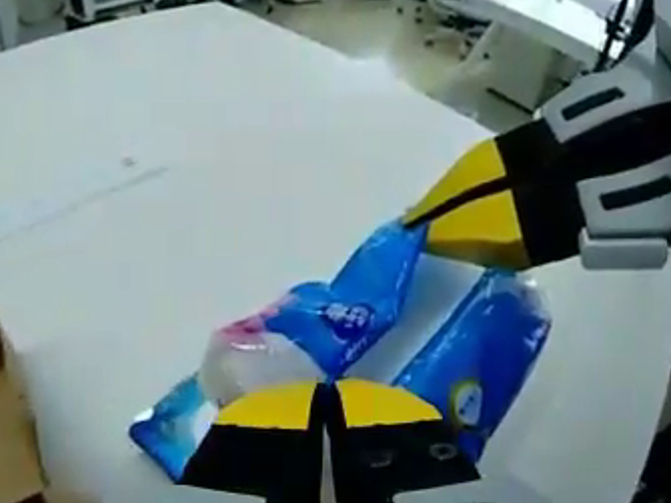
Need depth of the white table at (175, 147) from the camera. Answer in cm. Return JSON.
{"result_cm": 47.4}
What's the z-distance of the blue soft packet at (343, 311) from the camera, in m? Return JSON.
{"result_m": 0.134}
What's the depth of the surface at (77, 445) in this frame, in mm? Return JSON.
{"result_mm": 231}
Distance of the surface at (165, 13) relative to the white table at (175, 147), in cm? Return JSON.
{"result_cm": 61.0}
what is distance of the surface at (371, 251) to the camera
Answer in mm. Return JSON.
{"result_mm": 153}
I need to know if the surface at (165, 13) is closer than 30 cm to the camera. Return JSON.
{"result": false}
